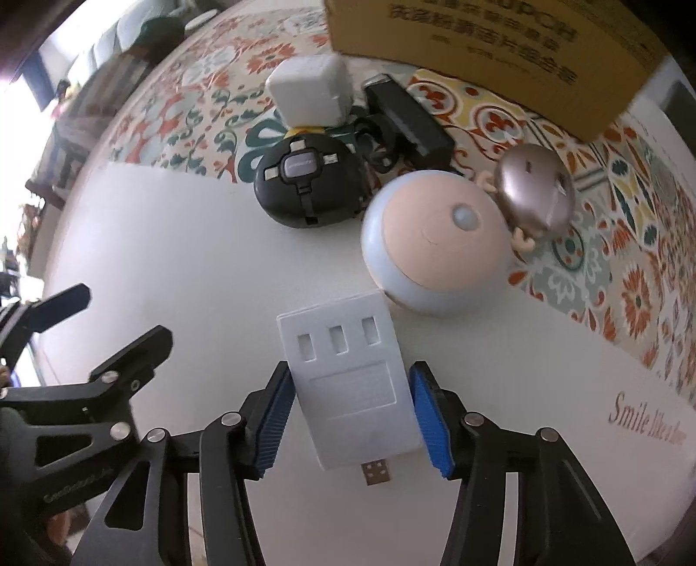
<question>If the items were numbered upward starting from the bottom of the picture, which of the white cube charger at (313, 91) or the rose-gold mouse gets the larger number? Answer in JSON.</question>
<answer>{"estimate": "the white cube charger"}</answer>
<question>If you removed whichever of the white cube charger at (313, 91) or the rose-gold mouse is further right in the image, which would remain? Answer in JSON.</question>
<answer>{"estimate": "the white cube charger"}</answer>
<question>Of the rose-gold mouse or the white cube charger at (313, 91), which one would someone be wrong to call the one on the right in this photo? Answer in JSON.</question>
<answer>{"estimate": "the white cube charger"}</answer>
